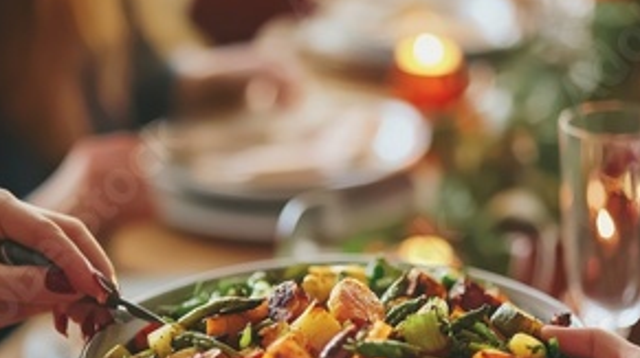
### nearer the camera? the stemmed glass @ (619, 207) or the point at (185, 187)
The stemmed glass @ (619, 207).

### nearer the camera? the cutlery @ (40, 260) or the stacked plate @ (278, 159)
The cutlery.

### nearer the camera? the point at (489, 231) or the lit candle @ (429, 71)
The point at (489, 231).

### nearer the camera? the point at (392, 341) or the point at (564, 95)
The point at (392, 341).

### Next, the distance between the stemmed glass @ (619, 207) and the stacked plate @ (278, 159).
1.5 ft.

